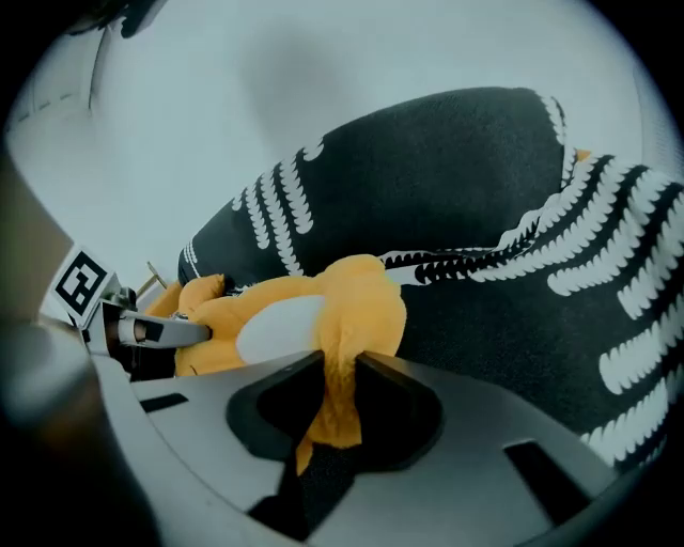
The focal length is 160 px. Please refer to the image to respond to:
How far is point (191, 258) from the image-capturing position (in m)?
0.620

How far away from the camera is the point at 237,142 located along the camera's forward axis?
340mm

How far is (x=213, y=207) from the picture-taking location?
502mm

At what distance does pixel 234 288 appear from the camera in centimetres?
54.7

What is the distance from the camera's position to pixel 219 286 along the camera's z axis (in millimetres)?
522

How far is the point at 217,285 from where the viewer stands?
1.687 ft

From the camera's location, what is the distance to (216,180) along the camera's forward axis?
430mm

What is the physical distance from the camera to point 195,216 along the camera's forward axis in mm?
556
